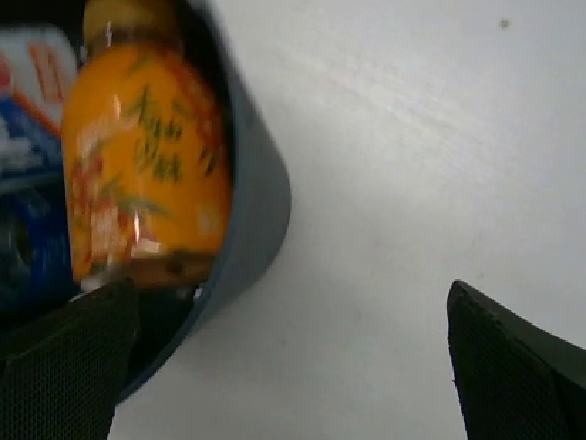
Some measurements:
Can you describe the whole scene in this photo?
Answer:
A dark grey, round-cornered container sits on a pale surface, holding an orange bottle-like item with green markings and some blue and white items beside it. Two dark, textured gripper fingers reach in from the lower corners. The picture is rather blurry, and the right side of the surface is mostly bare.
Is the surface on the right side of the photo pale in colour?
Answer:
Yes, it's whitish.
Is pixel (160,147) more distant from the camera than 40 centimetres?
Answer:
no
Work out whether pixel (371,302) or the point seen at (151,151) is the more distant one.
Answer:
pixel (371,302)
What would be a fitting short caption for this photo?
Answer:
Orange bottle in a dark grey container
